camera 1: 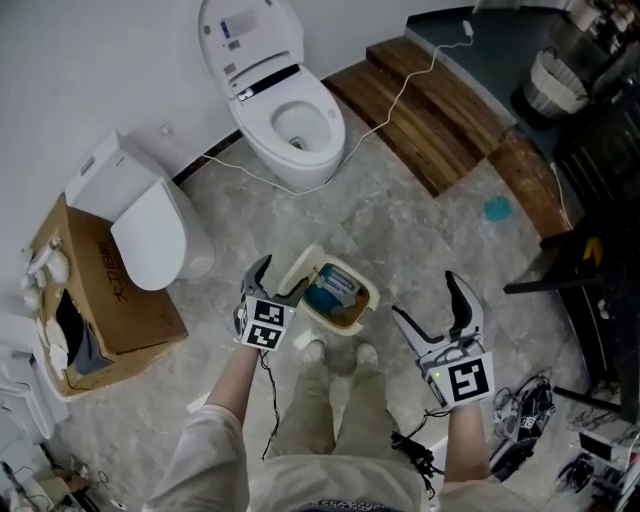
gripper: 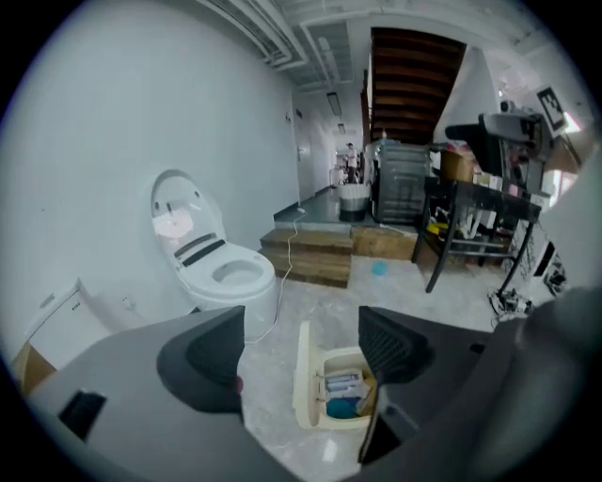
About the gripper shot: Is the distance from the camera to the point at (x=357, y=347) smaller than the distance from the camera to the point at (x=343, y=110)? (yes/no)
yes
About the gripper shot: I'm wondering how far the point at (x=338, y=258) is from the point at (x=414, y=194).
39.9 in
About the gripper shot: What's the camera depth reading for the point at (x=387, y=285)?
40.4 in
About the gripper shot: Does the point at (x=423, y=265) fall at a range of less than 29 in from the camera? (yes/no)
no
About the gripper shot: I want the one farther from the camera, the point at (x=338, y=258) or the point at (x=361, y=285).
the point at (x=338, y=258)
